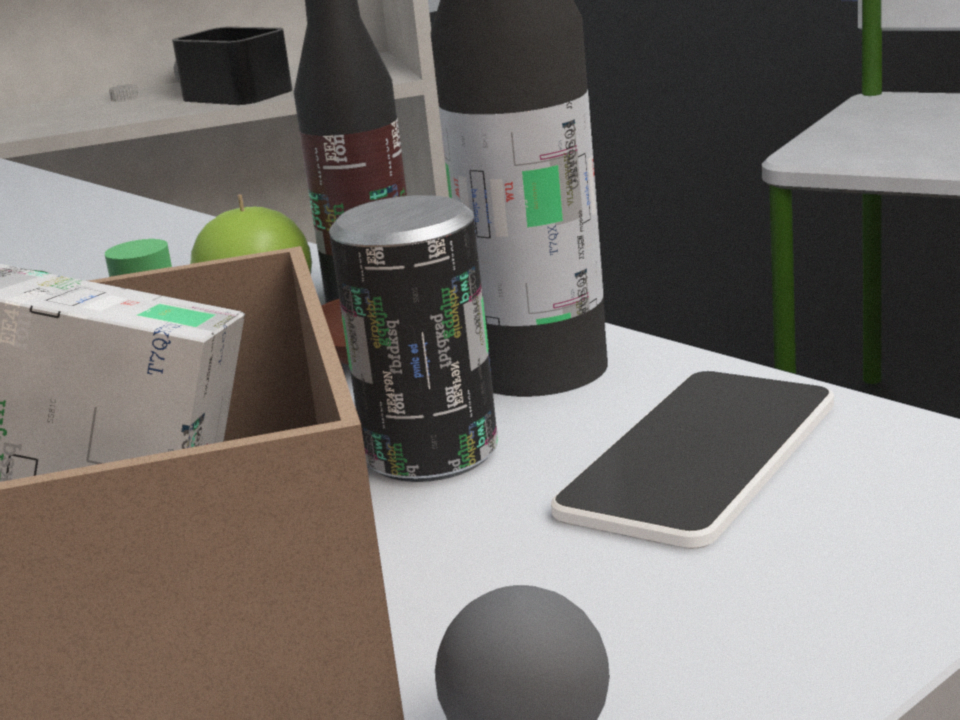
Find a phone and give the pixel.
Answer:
(694, 459)

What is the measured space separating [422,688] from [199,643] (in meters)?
0.09

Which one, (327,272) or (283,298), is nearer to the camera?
(283,298)

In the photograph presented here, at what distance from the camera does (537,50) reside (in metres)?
0.69

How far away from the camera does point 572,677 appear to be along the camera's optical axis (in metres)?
0.45

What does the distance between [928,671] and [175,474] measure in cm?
26.5

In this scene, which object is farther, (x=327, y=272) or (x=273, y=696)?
(x=327, y=272)

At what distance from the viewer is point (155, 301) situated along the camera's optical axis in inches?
20.65

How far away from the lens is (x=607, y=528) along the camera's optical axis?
1.995 ft

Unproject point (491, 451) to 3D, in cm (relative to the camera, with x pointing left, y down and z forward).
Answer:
(-0.5, 4.3, 68.3)

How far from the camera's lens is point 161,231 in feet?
3.67

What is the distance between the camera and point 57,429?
0.48m

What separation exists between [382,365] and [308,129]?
0.837 ft

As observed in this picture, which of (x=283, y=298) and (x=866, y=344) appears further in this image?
(x=866, y=344)

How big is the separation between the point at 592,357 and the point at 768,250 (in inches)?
88.38

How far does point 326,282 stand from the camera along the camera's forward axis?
89.6cm

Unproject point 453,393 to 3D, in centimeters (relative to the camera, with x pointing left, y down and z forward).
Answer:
(1.2, 1.5, 65.6)

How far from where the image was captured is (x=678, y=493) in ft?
2.03
